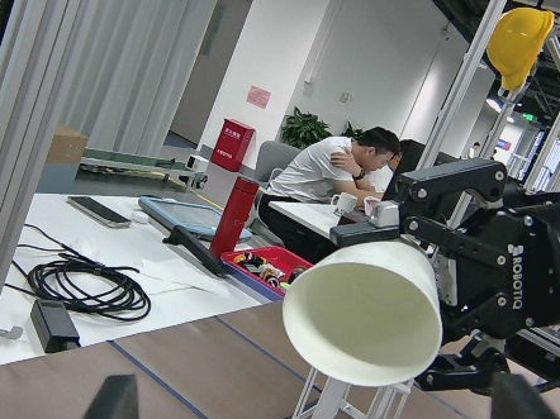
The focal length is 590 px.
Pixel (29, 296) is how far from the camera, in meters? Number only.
0.992
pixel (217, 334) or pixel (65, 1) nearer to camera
pixel (65, 1)
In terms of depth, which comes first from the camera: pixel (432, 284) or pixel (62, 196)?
pixel (432, 284)
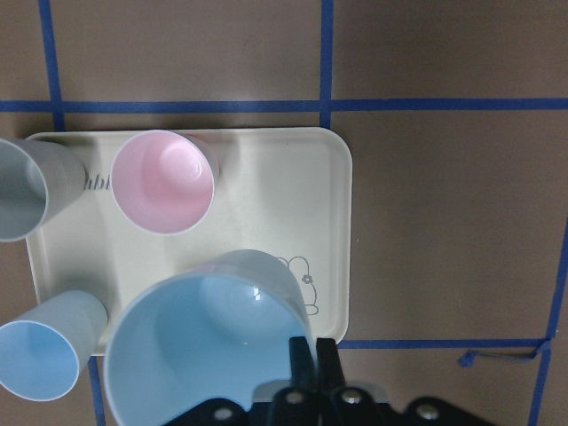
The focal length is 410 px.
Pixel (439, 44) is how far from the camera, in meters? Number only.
0.353
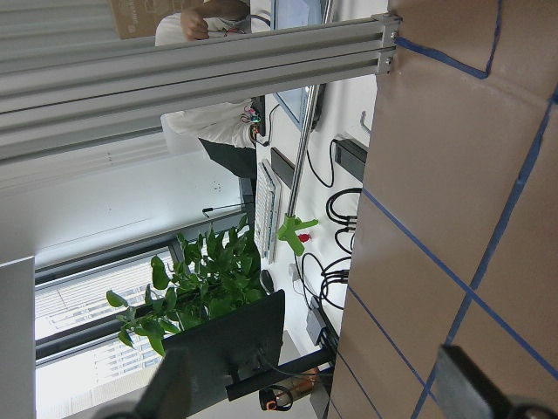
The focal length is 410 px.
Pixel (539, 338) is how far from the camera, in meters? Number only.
0.425
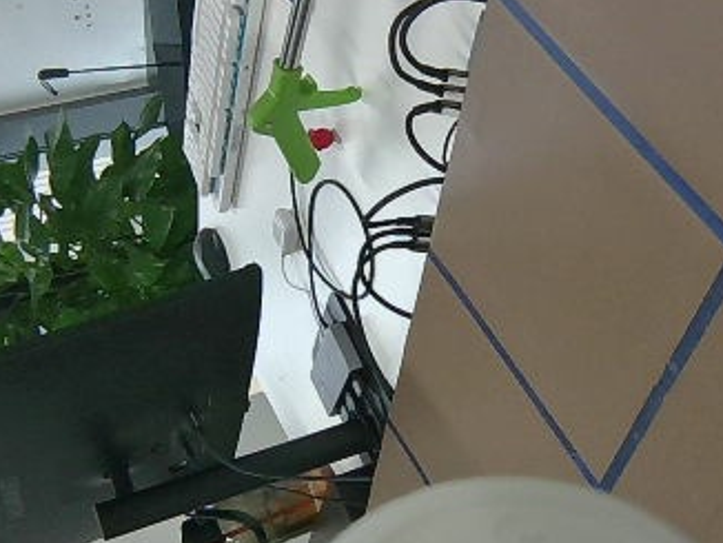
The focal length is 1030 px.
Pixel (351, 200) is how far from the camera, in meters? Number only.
1.098
